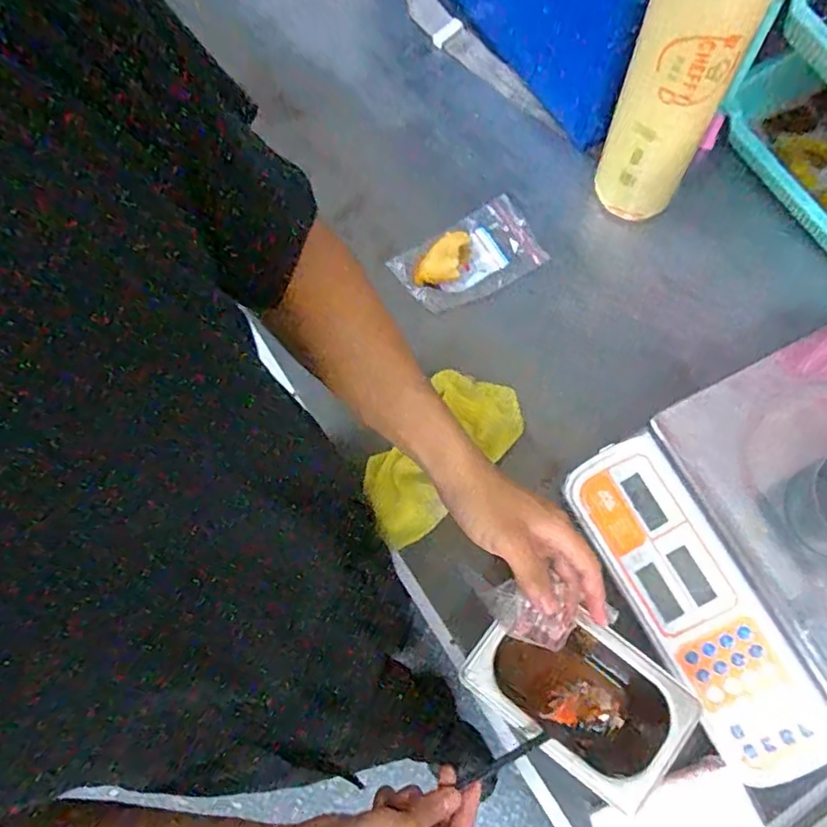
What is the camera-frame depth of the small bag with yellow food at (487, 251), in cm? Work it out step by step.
Edges: (409, 294), (528, 222)
True size across the line of sight ≈ 15.9 cm
Size in the image = √((528 - 409)² + (294 - 222)²) = 139 px
Focal length ≈ 610 px
Distance from the camera = focal length · true size / size in the image = 610 · 15.9 / 139 = 69.8 cm
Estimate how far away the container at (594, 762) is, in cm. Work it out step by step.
Edges: (492, 623), (670, 767)
True size across the line of sight ≈ 19.9 cm
Size in the image = √((670 - 492)² + (767 - 623)²) = 229 px
Distance from the camera = focal length · true size / size in the image = 610 · 19.9 / 229 = 53.0 cm
